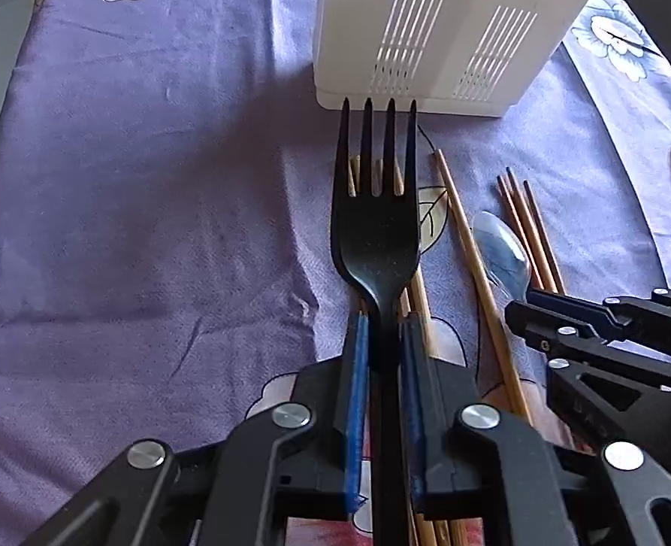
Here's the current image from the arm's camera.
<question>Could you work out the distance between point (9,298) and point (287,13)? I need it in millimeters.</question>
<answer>266 millimeters</answer>
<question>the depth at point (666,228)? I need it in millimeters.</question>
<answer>275 millimeters</answer>
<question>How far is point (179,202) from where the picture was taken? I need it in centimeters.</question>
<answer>23.8 centimeters</answer>
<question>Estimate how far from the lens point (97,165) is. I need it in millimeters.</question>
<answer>239 millimeters</answer>
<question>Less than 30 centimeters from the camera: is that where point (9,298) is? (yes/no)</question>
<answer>yes</answer>
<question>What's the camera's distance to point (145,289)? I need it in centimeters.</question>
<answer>21.9 centimeters</answer>
